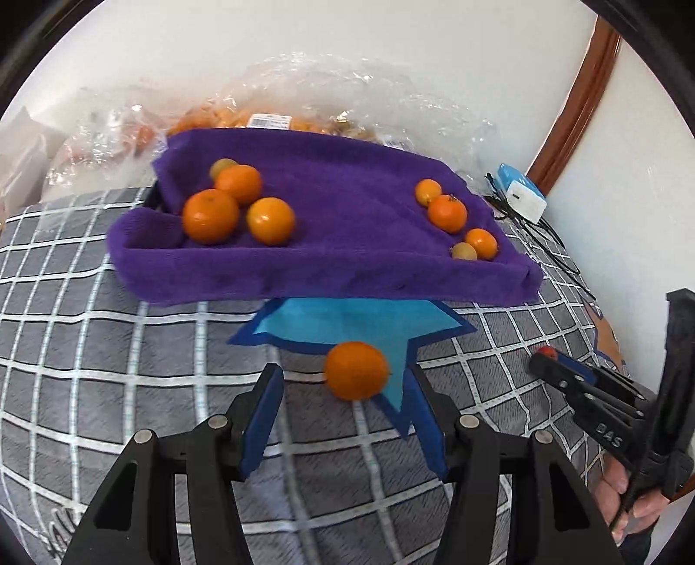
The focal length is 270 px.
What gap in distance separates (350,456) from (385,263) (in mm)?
111

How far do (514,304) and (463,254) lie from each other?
3.19 inches

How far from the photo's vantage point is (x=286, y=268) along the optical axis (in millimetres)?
143

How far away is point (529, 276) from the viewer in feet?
0.722

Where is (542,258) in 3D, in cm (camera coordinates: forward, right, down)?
(33.3, 31.5, -6.9)

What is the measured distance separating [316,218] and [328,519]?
0.209 metres

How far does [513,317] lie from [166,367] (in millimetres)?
280

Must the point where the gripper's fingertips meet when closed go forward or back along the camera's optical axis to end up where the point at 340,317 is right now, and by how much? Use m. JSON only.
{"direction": "forward", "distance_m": 0.040}

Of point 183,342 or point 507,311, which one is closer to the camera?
point 183,342

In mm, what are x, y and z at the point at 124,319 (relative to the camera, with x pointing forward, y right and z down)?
(123, -133, 11)

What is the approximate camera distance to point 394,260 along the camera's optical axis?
161 millimetres

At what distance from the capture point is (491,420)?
0.149m

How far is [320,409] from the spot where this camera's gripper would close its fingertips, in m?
0.024

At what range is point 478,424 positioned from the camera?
0.234 feet

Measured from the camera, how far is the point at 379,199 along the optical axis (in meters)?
0.263

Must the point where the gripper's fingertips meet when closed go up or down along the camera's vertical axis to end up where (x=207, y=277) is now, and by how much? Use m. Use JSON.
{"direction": "up", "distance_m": 0.048}

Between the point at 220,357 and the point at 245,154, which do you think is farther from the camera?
the point at 245,154

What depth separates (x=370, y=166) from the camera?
298mm

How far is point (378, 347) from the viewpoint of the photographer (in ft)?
0.542

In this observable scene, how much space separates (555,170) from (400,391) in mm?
705

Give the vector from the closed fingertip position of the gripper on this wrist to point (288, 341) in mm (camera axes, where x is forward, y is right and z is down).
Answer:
(19, -31, -12)

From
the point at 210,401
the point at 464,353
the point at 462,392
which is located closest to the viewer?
the point at 210,401

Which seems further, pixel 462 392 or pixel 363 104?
pixel 363 104

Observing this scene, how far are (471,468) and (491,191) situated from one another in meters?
0.489

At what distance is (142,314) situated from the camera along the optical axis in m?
0.131

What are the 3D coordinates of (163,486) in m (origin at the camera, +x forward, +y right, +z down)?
(0.050, -0.052, 0.053)

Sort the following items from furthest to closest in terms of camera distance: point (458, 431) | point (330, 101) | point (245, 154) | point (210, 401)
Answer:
1. point (330, 101)
2. point (245, 154)
3. point (210, 401)
4. point (458, 431)
